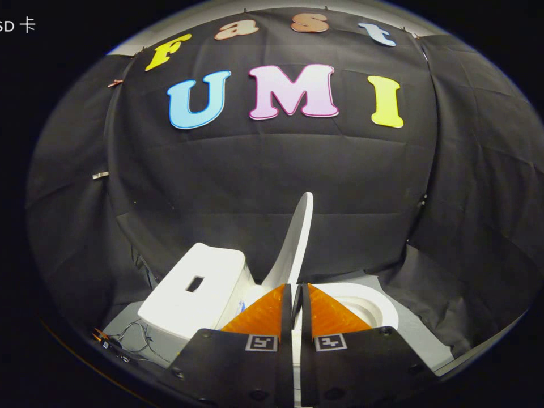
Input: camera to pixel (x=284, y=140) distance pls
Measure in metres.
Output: 0.748 metres.
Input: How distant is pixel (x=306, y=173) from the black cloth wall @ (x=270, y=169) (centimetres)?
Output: 16.4 centimetres.
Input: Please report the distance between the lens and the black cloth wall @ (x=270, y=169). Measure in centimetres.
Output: 81.2 centimetres.
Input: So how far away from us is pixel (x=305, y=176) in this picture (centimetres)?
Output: 80.3 centimetres.
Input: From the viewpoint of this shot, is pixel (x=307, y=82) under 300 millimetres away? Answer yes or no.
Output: No.
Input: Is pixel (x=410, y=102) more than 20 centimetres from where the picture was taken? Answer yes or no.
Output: Yes.
